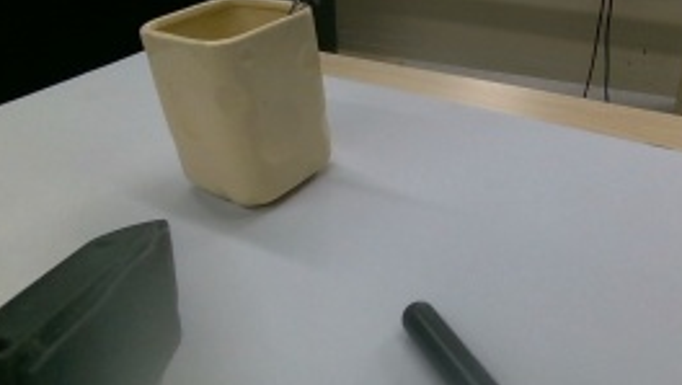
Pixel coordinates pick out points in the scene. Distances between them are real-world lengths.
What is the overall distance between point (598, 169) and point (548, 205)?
56mm

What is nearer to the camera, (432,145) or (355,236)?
(355,236)

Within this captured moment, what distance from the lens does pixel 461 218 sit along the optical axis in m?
0.324

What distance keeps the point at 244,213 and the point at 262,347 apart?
11.5 cm

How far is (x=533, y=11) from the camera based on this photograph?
4.708 ft

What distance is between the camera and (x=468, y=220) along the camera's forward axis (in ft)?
1.051

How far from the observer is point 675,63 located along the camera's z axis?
1296 mm

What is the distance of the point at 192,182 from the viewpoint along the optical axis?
38.0cm

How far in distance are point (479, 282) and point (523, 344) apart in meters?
0.044

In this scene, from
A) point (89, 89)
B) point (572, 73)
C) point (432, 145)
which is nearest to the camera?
point (432, 145)

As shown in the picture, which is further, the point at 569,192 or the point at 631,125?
the point at 631,125

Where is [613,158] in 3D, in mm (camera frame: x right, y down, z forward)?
(181, -22, 358)

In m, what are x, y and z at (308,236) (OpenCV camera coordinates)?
(-0.018, 0.025, 0.327)

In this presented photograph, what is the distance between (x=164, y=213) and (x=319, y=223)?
10.3cm

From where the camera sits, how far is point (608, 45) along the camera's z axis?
1366 millimetres

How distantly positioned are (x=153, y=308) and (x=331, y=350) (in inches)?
7.11

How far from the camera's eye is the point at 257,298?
0.289 metres

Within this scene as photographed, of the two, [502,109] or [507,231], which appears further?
[502,109]

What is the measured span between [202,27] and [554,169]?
0.802ft

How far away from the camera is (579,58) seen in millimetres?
1420

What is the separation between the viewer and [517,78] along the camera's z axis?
61.13 inches

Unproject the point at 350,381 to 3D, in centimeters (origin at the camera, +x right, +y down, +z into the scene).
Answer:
(0.4, 8.0, 23.7)

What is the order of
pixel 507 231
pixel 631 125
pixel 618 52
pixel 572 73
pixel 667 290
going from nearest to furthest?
pixel 667 290 → pixel 507 231 → pixel 631 125 → pixel 618 52 → pixel 572 73
